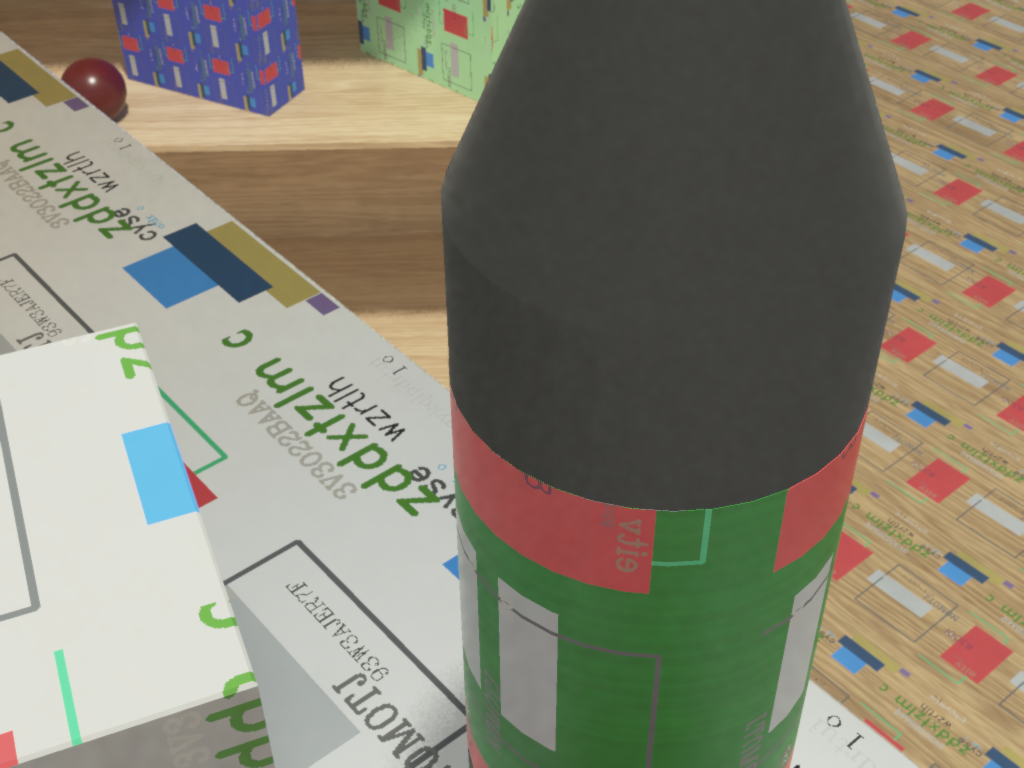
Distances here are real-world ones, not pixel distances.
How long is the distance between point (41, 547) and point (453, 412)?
0.118 metres

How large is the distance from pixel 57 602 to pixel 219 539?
0.410 ft

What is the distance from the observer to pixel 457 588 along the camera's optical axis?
0.401 metres

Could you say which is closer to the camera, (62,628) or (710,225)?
(710,225)

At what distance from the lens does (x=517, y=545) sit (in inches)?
9.31

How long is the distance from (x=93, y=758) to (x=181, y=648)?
0.090 ft

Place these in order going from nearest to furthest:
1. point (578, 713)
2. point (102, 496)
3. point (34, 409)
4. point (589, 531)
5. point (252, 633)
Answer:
point (589, 531) < point (578, 713) < point (102, 496) < point (34, 409) < point (252, 633)

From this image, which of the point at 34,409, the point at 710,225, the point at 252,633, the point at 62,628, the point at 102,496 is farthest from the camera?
the point at 252,633

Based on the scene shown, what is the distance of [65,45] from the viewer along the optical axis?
4.303 ft

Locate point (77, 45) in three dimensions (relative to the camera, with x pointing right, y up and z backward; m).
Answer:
(-0.422, 0.329, -1.311)

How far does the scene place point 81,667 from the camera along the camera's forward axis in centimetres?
27.9

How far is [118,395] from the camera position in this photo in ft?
1.130

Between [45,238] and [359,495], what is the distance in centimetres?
20.2

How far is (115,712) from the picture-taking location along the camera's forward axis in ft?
0.887

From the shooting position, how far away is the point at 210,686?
0.275 m

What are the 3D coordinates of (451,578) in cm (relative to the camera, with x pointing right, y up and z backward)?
(-1.8, -5.8, -40.4)

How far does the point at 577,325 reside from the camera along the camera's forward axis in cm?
19.7

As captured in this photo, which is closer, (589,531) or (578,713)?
(589,531)

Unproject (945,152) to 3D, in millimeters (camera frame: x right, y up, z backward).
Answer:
(723, 386, -2252)

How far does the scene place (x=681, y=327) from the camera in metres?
0.193

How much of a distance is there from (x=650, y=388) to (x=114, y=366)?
0.647 feet

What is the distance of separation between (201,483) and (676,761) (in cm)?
22.2
